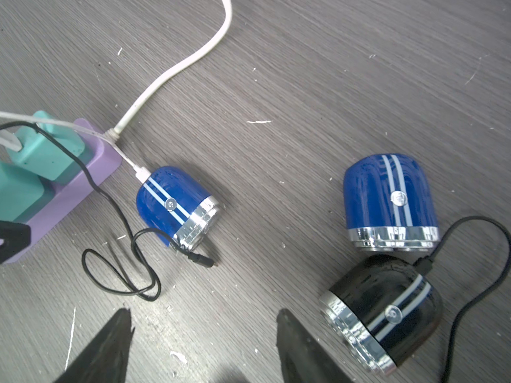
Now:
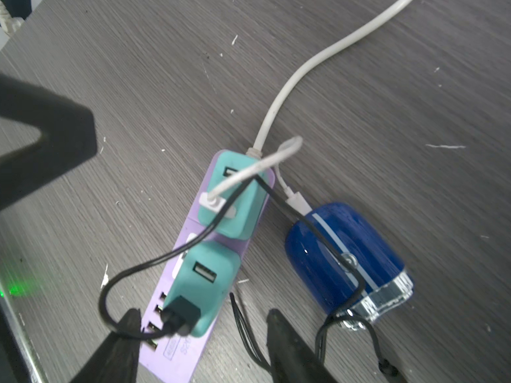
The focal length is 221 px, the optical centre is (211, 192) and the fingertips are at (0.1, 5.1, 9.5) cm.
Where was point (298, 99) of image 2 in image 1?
[164, 94]
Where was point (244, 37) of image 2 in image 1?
[127, 49]
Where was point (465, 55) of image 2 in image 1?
[271, 59]
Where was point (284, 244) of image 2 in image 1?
[136, 205]
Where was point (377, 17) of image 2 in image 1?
[216, 34]
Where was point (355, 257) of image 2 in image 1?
[175, 200]
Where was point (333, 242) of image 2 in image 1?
[160, 194]
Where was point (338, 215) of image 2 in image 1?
[163, 174]
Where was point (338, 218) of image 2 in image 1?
[162, 176]
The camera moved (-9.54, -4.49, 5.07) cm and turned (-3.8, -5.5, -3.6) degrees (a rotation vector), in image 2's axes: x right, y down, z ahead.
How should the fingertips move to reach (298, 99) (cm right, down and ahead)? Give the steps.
Same point in image 1: (164, 94)
Lens distortion: small
With the camera's turn undone = (164, 94) rotated by (3.8, 5.5, 3.6) degrees = (191, 75)
Parallax in x = 191 - 298 = -107 px
Pixels from centre = 191 - 211 = -20 px
Depth = (focal length * move right - pixels from centre * move ahead) / parallax = (221 * (-9.54) - (-20) * 5.07) / (-107) = (-2108.34 - (-101.4)) / (-107) = -2006.94 / (-107) = 18.8 cm
Right of the camera ~ 7.4 cm
Down from the camera ~ -7.4 cm
Offset = (right, down, depth) - fingertips = (7.4, -7.4, 18.8) - (0.1, 5.1, 9.5) = (7.3, -12.5, 9.3) cm
Is that point where the fingertips would close? no
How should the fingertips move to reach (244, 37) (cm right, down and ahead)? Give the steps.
Same point in image 1: (127, 49)
Lens distortion: small
With the camera's turn undone = (127, 49) rotated by (3.8, 5.5, 3.6) degrees = (157, 27)
Parallax in x = 157 - 244 = -87 px
Pixels from centre = 157 - 211 = -54 px
Depth = (focal length * move right - pixels from centre * move ahead) / parallax = (221 * (-9.54) - (-54) * 5.07) / (-87) = (-2108.34 - (-273.78)) / (-87) = -1834.56 / (-87) = 21.1 cm
Right of the camera ~ 3.2 cm
Down from the camera ~ -13.9 cm
Offset = (right, down, depth) - fingertips = (3.2, -13.9, 21.1) - (0.1, 5.1, 9.5) = (3.1, -19.0, 11.6) cm
Is that point where the fingertips would close? no
